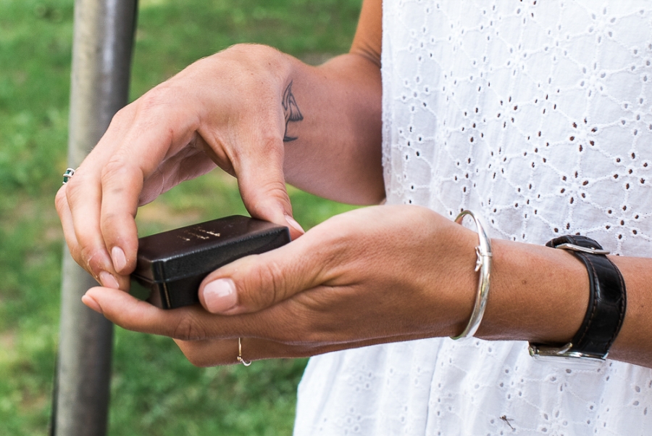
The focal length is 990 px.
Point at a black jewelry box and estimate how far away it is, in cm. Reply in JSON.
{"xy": [198, 256], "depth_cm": 45.1}
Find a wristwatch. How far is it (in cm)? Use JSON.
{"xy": [598, 305], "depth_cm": 45.4}
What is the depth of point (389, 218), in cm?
45.5
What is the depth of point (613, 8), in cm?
49.0
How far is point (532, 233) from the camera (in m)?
0.537
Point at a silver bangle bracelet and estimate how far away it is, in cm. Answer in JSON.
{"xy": [484, 276], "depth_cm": 44.7}
